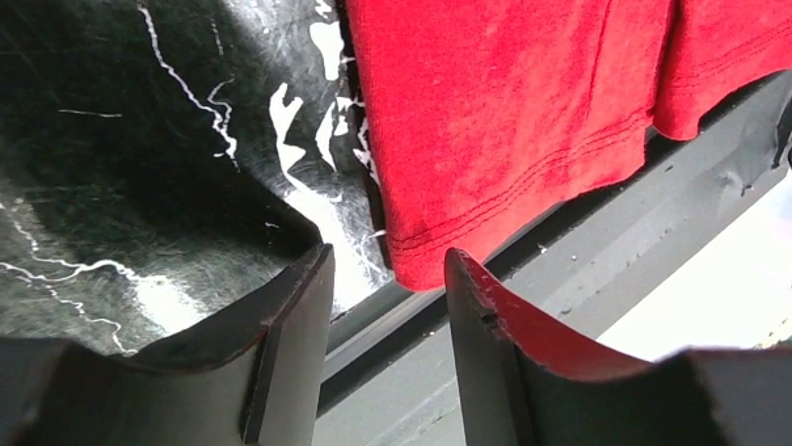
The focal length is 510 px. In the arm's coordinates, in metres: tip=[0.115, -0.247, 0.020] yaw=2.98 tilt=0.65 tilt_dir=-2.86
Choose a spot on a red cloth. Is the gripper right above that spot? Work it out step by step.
Red cloth: pixel (527, 29)
Spot straight below the gripper: (365, 236)
Gap right in the image ≈ 0.051 m
Gap up in the image ≈ 0.057 m
Image right, in the arm's axes = (cos(yaw), sin(yaw)) = (cos(2.98), sin(2.98)) = (-0.987, 0.161)
Image up, in the arm's axes = (-sin(yaw), cos(yaw)) = (-0.161, -0.987)
Move = gap right × image right + gap up × image up = 0.051 × (-0.987, 0.161) + 0.057 × (-0.161, -0.987) = (-0.060, -0.048) m
Target = tip + move = (0.115, -0.247) + (-0.060, -0.048) = (0.055, -0.295) m
Distance to move = √((-0.060)² + (-0.048)²) = 0.077 m
Lined up (within 0.02 m)? 0.077 ≥ 0.02, so no
